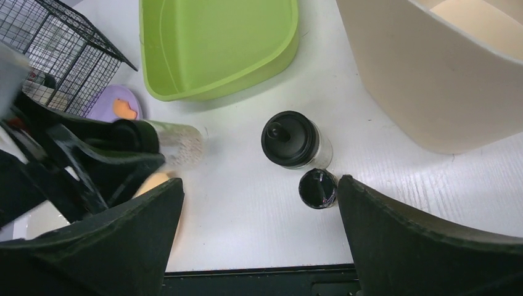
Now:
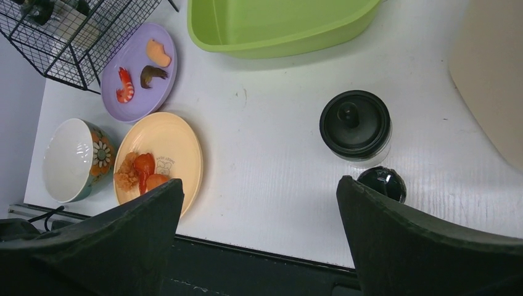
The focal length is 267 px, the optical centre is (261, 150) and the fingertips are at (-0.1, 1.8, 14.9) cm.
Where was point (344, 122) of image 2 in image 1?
[276, 138]
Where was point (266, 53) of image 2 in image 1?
[216, 94]
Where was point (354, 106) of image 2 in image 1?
[278, 125]
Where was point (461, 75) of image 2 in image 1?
[369, 83]
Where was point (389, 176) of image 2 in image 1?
[321, 174]
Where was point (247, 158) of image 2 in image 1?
[217, 187]
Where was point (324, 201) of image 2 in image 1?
[290, 210]
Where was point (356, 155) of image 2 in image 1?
[295, 162]
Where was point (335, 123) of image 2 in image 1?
[272, 141]
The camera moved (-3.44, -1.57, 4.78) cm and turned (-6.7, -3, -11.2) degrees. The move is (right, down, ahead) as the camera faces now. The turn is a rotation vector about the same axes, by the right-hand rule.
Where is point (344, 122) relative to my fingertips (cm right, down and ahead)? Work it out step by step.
In image 1: (276, 138)
Lens distortion: small
Corrected for the turn = (276, 138) rotated by (6.7, 3, 11.2) degrees = (295, 111)
Shift in x = 295 − 344 = -49 px
Pixels from centre = 295 − 261 = 34 px
Depth = (focal length × move right − pixels from centre × move ahead) ÷ shift = (267 × (-3.44) − 34 × 4.78) ÷ (-49) = (-918.48 − 162.52) ÷ (-49) = -1081 ÷ (-49) = 22.1 cm
Right of the camera = (x − centre x) × depth ÷ focal length = (344 − 261) × 22.1 ÷ 267 = 6.9 cm
Down from the camera = (y − centre y) × depth ÷ focal length = (122 − 150) × 22.1 ÷ 267 = -2.3 cm
Offset = (right, down, depth) − fingertips = (6.9, -2.3, 22.1) − (-0.1, 1.8, 14.9) = (7.0, -4.1, 7.2) cm
Is that point where the fingertips would close? no
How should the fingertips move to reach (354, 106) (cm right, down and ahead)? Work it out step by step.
In image 1: (278, 125)
Lens distortion: small
Corrected for the turn = (278, 125) rotated by (6.7, 3, 11.2) degrees = (300, 98)
Shift in x = 300 − 354 = -54 px
Pixels from centre = 300 − 261 = 39 px
Depth = (focal length × move right − pixels from centre × move ahead) ÷ shift = (267 × (-3.44) − 39 × 4.78) ÷ (-54) = (-918.48 − 186.42) ÷ (-54) = -1104.9 ÷ (-54) = 20.5 cm
Right of the camera = (x − centre x) × depth ÷ focal length = (354 − 261) × 20.5 ÷ 267 = 7.1 cm
Down from the camera = (y − centre y) × depth ÷ focal length = (106 − 150) × 20.5 ÷ 267 = -3.4 cm
Offset = (right, down, depth) − fingertips = (7.1, -3.4, 20.5) − (-0.1, 1.8, 14.9) = (7.2, -5.2, 5.6) cm
Is that point where the fingertips would close? no
